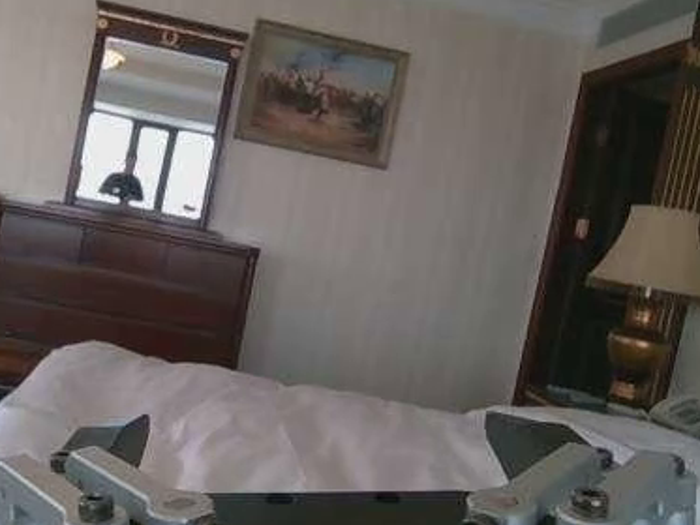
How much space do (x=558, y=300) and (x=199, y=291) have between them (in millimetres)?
1910

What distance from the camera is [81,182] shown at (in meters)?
3.463

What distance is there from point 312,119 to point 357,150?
0.927 feet

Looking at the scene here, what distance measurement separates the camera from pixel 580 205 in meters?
3.973

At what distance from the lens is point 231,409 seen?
1.359m

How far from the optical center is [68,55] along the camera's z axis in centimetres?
343.6

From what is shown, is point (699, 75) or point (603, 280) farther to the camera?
point (699, 75)

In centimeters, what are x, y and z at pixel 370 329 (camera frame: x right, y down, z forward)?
(10.1, 34.8, 389.6)

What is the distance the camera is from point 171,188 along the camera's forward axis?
141.04 inches

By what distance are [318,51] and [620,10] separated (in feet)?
4.995

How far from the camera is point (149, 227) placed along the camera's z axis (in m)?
3.133

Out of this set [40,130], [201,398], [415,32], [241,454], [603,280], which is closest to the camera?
[241,454]

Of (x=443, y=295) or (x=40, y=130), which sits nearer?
(x=40, y=130)

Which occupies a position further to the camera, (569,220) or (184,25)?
(569,220)

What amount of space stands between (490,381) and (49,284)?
2333mm

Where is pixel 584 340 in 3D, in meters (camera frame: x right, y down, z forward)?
(1.211, 0.406, 3.981)

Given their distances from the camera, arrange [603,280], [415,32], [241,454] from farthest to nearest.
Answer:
1. [415,32]
2. [603,280]
3. [241,454]

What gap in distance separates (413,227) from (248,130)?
99.2 centimetres

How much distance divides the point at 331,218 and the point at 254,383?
2.202 m

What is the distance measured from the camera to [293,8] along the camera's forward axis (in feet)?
12.075

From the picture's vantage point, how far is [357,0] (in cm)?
375.6

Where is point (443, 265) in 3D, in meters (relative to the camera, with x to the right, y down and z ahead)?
(0.486, 0.016, 3.965)

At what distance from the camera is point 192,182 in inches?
141.94
